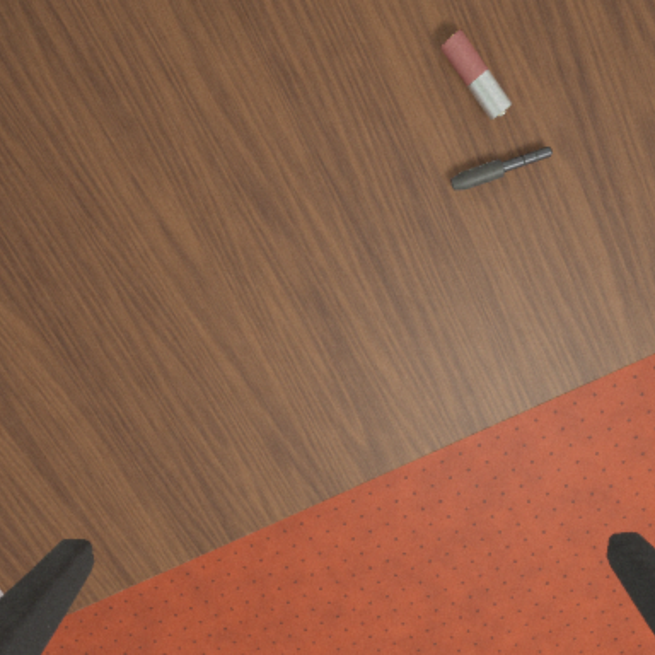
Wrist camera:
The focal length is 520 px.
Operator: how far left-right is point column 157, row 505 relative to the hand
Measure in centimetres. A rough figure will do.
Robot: 14 left
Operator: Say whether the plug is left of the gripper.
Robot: Nope
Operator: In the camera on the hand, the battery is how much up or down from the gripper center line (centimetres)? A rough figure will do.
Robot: 13 up
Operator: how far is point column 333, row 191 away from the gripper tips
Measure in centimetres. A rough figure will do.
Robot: 26
